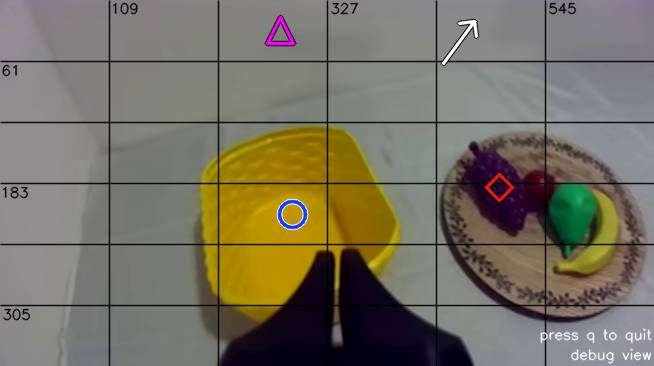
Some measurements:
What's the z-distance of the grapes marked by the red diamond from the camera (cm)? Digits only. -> 45
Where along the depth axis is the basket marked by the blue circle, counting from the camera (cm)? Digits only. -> 52
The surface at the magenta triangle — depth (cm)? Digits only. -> 61
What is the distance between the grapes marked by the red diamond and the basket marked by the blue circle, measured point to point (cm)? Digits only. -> 28
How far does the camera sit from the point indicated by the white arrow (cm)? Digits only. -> 66
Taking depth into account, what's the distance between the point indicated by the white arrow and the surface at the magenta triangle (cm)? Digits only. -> 39
